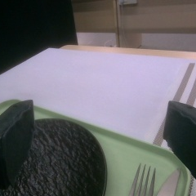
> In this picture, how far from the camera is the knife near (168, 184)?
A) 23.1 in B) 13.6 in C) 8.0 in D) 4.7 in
C
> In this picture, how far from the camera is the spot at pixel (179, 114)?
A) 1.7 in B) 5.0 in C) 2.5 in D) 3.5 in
D
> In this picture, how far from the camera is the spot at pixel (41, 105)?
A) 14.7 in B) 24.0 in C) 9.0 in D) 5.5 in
A
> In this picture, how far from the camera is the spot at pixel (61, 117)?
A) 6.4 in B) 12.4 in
B
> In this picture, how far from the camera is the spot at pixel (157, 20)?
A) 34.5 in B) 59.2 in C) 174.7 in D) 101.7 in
B
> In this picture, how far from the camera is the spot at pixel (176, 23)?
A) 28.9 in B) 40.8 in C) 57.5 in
C
